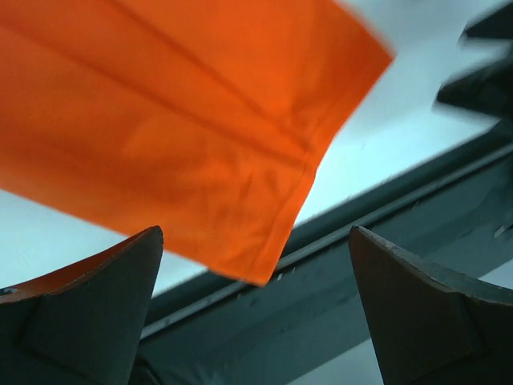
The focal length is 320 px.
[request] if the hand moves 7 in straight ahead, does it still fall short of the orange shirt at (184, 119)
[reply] No.
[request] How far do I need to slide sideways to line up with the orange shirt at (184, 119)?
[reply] Left by 2.0 in.
